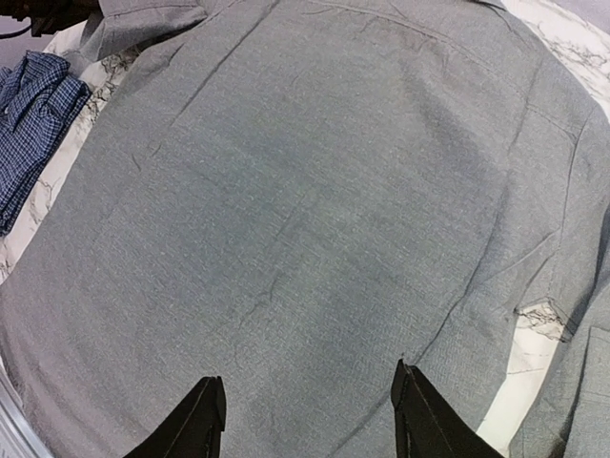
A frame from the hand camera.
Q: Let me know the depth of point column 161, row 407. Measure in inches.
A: 8.1 in
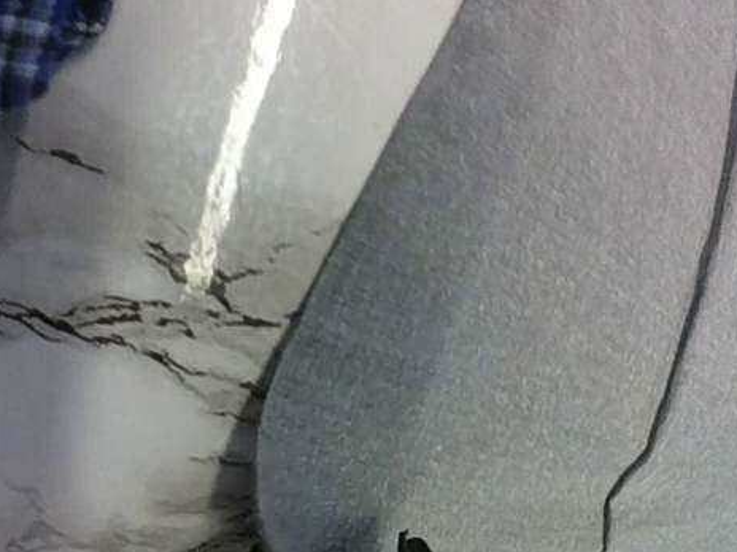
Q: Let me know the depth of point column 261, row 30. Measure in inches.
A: 3.0 in
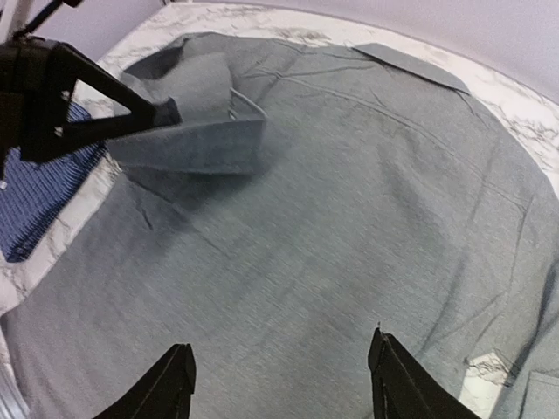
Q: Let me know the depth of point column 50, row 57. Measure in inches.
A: 4.1 in
